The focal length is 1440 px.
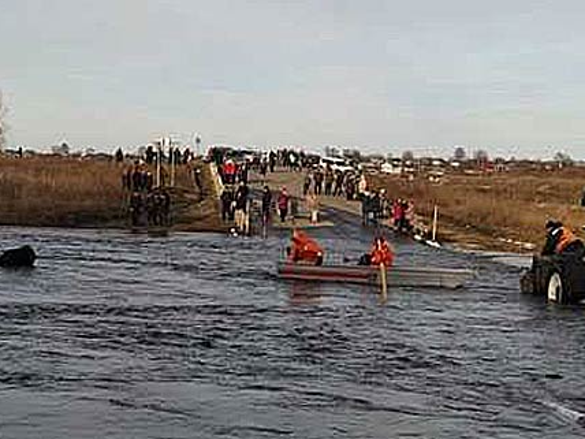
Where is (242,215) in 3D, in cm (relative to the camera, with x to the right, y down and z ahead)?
(-207, -17, 5954)

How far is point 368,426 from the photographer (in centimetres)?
1471

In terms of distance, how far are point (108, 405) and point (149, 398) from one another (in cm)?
76

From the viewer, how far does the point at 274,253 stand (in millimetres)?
49465

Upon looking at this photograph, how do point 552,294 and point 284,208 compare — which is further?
point 284,208

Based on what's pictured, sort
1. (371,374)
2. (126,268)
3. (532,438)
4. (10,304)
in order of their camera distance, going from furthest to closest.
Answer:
(126,268) > (10,304) > (371,374) > (532,438)

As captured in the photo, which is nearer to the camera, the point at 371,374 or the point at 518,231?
the point at 371,374

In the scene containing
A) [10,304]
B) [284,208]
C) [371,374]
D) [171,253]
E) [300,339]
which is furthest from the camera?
[284,208]

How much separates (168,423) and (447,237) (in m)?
47.3

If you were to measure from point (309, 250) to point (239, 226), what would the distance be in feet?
72.8

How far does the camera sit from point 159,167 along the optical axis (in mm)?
77672

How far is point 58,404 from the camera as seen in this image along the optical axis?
50.5ft

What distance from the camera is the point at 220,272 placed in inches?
1567

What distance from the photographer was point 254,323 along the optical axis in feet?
85.3

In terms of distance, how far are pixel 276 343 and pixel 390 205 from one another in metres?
49.8

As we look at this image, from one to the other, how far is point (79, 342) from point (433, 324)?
8.18 meters

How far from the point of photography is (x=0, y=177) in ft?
240

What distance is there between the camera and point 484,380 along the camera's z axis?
1929 centimetres

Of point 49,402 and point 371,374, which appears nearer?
point 49,402

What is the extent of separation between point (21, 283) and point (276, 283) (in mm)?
6504

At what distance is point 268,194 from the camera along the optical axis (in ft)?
207

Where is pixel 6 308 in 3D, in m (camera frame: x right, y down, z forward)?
(-5.41, 1.68, 26.97)

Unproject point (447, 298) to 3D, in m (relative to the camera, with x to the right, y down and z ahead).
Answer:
(3.63, 1.86, 33.81)
